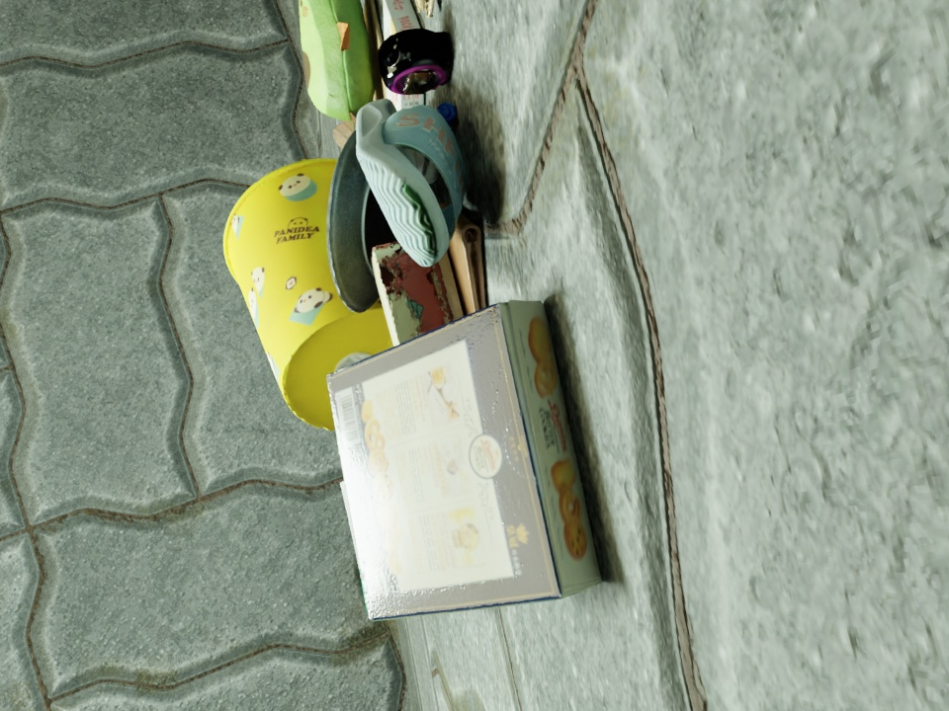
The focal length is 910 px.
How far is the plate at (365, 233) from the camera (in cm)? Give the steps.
Edge pixels: (353, 134), (353, 311)
Physical size ≈ 16.9 cm
Apparent size = 311 − 134 = 177 px
Distance from the camera = focal length × physical size / apparent size = 910 × 16.9 / 177 = 86.9 cm
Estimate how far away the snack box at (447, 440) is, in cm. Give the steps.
Edge pixels: (441, 326), (500, 606)
Physical size ≈ 19.0 cm
Apparent size = √((500 − 441)² + (606 − 326)²) = 286 px
Distance from the camera = focal length × physical size / apparent size = 910 × 19.0 / 286 = 60.5 cm
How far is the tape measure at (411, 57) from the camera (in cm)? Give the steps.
Edge pixels: (377, 61), (453, 61)
Physical size ≈ 6.2 cm
Apparent size = 453 − 377 = 76 px
Distance from the camera = focal length × physical size / apparent size = 910 × 6.2 / 76 = 74.2 cm
